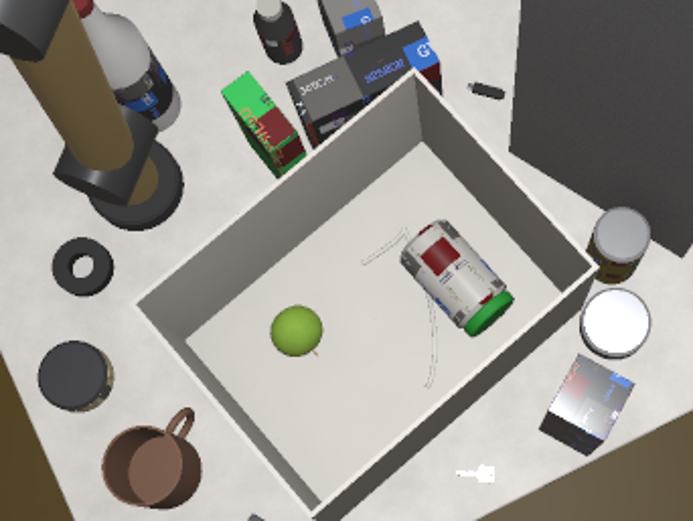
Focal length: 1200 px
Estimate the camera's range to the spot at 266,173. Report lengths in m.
1.55m.
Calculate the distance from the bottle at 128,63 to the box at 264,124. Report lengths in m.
0.17m.
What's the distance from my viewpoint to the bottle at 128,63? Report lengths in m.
1.39m.
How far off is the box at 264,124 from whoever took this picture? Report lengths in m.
1.37m.
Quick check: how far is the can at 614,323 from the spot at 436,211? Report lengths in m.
0.27m.
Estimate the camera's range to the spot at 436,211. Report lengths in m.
1.51m.
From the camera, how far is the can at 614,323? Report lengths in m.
1.42m.
